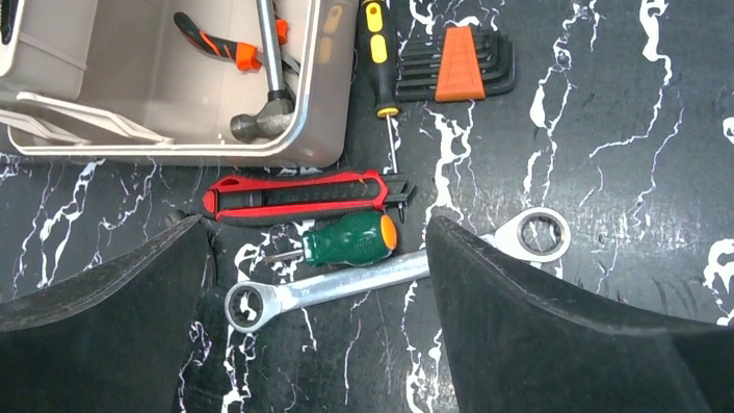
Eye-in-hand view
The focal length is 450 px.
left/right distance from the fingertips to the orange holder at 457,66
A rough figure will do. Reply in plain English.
The side-to-side move that centers the gripper on the orange holder at 457,66 is 4 inches right.
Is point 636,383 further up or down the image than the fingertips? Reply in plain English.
In the image, point 636,383 appears further down.
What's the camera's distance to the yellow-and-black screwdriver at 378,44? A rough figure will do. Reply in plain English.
The yellow-and-black screwdriver at 378,44 appears at a camera distance of 12 inches.
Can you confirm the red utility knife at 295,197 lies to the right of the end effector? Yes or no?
No.
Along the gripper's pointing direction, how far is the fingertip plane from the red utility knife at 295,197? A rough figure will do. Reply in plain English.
Only counting the approach direction, the red utility knife at 295,197 is forward of the fingertip plane by 4 inches.
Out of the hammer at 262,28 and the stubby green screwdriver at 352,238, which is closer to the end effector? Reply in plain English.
The hand is nearer to either the hammer at 262,28 or the stubby green screwdriver at 352,238, and that one is the stubby green screwdriver.
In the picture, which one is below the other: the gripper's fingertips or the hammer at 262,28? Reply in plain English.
The gripper's fingertips appear below the hammer at 262,28 in the picture.
